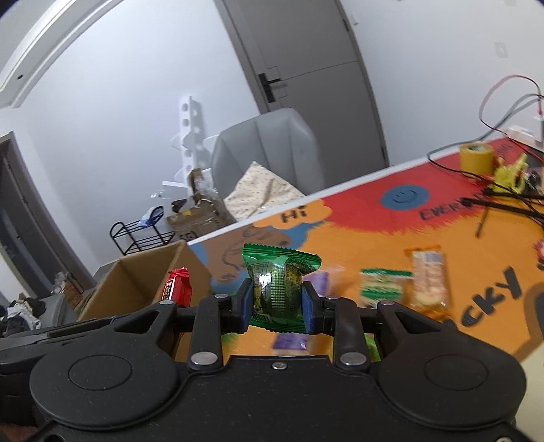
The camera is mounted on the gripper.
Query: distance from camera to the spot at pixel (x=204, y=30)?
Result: About 142.2 cm from the camera.
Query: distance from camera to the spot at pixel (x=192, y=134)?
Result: About 173.9 cm from the camera.
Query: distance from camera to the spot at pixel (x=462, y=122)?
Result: About 82.0 cm from the camera.
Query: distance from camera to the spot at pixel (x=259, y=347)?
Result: About 27.4 cm from the camera.
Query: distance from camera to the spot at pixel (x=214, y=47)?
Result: About 150.0 cm from the camera.
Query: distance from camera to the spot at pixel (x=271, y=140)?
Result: About 105.4 cm from the camera.
